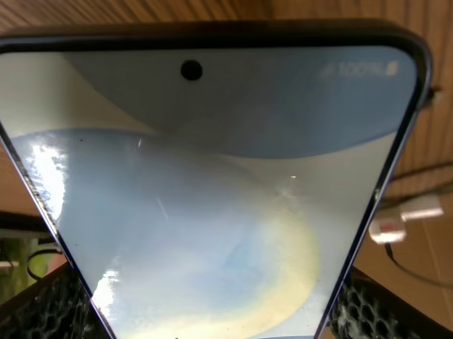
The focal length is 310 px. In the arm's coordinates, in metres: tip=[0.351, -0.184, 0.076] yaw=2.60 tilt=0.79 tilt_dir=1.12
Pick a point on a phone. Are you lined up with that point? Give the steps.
Phone: at (203, 137)
Where the gripper would land if lowered straight down: (212, 278)
Gap right in the picture ≈ 0.000 m
Gap up in the picture ≈ 0.048 m
Picture right, in the arm's axes = (cos(yaw), sin(yaw)) = (cos(2.60), sin(2.60)) = (-0.857, 0.516)
Picture up, in the arm's axes = (-sin(yaw), cos(yaw)) = (-0.516, -0.857)
Move = gap right · picture right + gap up · picture up = 0.000 · (-0.857, 0.516) + 0.048 · (-0.516, -0.857) = (-0.025, -0.041) m
Target = tip + move = (0.351, -0.184) + (-0.025, -0.041) = (0.326, -0.225) m
Distance to move = √((-0.025)² + (-0.041)²) = 0.048 m
Lined up (within 0.02 m)? 0.048 ≥ 0.02, so no
